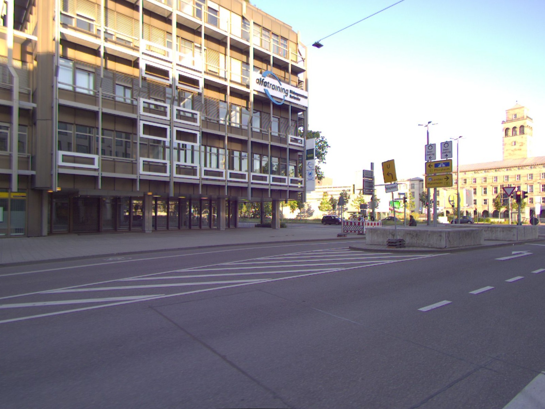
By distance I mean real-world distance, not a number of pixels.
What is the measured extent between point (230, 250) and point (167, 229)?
671 inches

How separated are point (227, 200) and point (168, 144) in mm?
13468

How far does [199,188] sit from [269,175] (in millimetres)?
7750

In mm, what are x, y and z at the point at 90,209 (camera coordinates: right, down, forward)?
(-17282, 469, 31001)

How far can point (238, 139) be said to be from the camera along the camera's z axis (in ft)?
99.7

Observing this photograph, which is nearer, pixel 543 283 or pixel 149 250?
pixel 543 283

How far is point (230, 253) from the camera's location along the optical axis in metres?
12.8

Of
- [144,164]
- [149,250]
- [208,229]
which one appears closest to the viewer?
[149,250]

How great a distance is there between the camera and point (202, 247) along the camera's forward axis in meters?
14.8

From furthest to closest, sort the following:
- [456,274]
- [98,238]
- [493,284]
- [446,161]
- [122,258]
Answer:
[98,238], [446,161], [122,258], [456,274], [493,284]

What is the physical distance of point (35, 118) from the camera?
19.8 metres

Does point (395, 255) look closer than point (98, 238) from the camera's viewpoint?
Yes

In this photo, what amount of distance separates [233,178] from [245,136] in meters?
3.74

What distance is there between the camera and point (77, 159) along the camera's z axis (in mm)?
21096

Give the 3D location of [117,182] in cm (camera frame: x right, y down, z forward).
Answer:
(-1076, -146, 2284)

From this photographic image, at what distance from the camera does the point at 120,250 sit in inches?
508

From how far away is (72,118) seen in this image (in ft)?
68.5

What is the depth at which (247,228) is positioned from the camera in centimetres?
3160

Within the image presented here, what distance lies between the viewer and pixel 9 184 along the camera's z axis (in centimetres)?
2058

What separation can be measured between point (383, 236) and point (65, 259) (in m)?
12.9

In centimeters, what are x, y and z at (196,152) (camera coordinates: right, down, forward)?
(-713, -469, 3114)

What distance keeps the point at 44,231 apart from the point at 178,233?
893 cm

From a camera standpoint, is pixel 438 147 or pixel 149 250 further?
pixel 438 147
